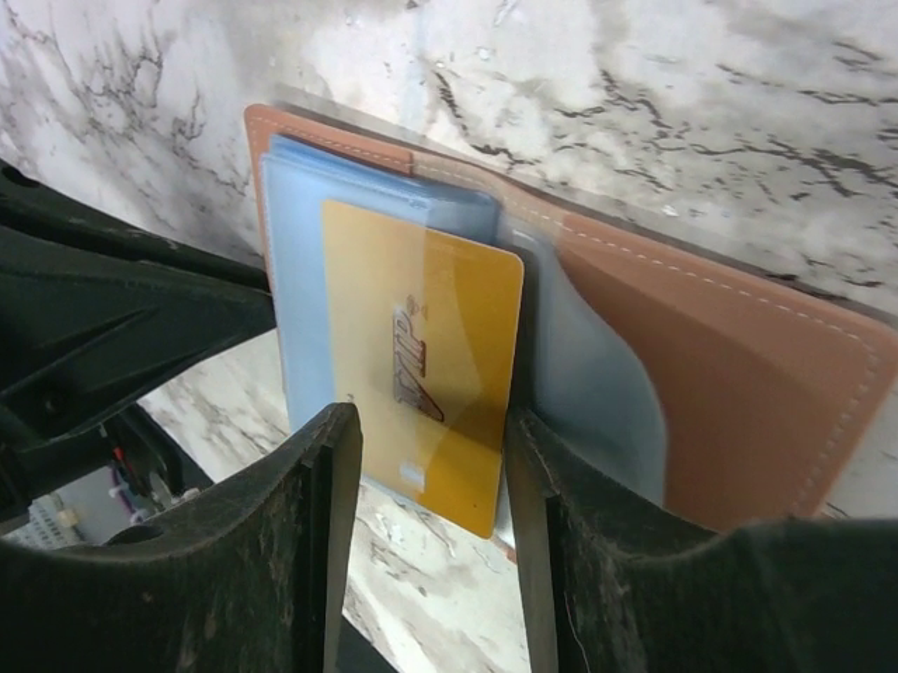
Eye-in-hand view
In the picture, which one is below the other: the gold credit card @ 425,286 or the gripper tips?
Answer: the gripper tips
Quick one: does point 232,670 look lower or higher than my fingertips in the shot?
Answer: lower
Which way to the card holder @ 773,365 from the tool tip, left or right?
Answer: right
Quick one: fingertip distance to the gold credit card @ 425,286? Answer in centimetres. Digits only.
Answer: 3
